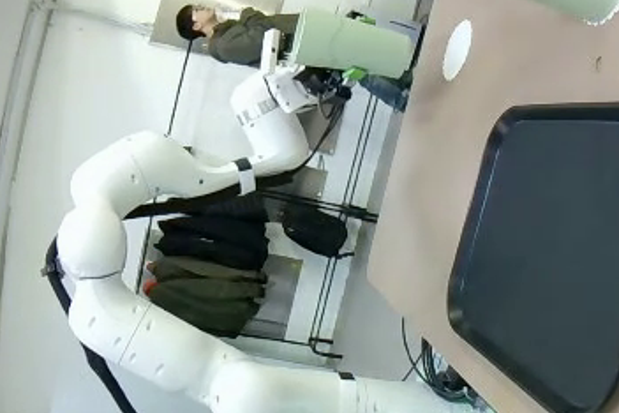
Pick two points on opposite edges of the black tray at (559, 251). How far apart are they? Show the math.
Actual span ≈ 26.4 cm
Edge pixels: (521, 386), (600, 105)
Span in the image = √((600 - 521)² + (386 - 105)²) = 292 px
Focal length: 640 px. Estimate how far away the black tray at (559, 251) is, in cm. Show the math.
Depth = focal length × actual span / span in the image = 640 × 26.4 / 292 = 57.9 cm
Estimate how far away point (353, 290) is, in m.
4.429
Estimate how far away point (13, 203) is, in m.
3.995
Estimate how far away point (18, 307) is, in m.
4.161
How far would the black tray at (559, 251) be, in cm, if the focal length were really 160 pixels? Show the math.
Depth = focal length × actual span / span in the image = 160 × 26.4 / 292 = 14.5 cm
